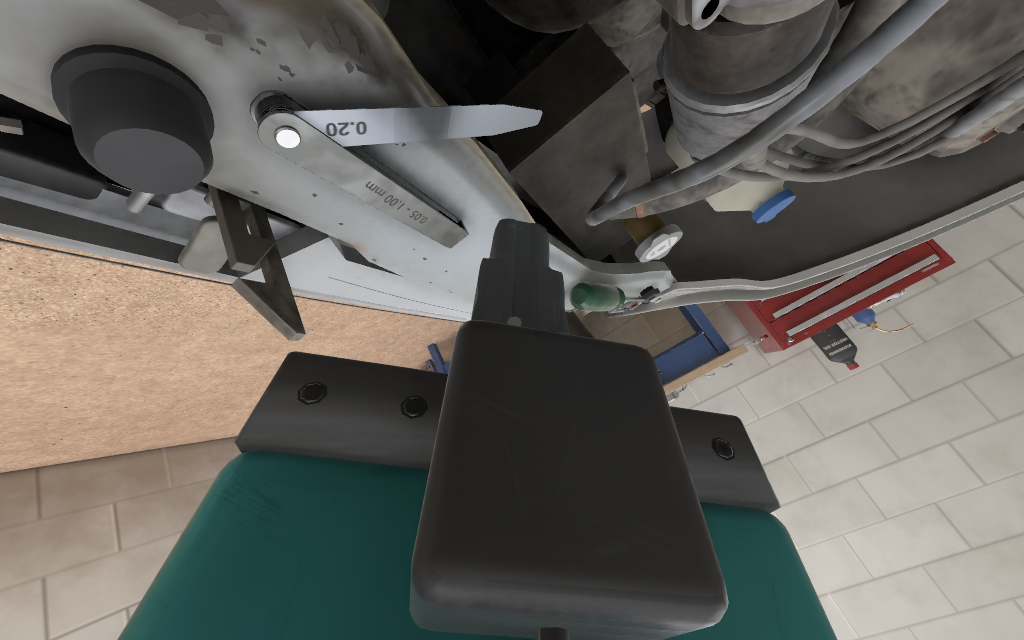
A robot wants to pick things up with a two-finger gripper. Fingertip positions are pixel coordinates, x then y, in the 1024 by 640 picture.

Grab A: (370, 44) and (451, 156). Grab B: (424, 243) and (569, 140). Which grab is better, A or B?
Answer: A

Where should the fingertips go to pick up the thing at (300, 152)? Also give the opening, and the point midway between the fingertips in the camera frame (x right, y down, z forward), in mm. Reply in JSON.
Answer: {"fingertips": [[354, 213], [528, 56]], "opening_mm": 90, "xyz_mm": [-30, -69, 145]}

